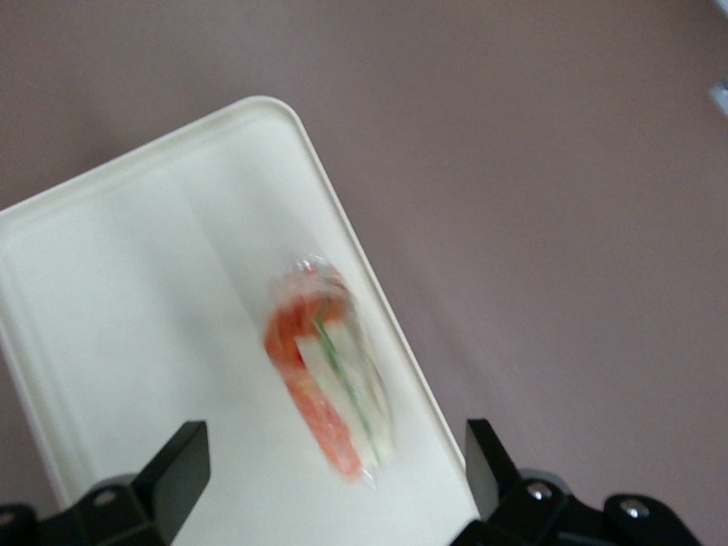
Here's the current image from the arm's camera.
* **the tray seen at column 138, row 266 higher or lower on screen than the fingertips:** Higher.
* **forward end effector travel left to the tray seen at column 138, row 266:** 180 mm.
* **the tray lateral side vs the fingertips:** Left.
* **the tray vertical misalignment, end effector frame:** 36 mm up.
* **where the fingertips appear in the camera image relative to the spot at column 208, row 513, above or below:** Above.
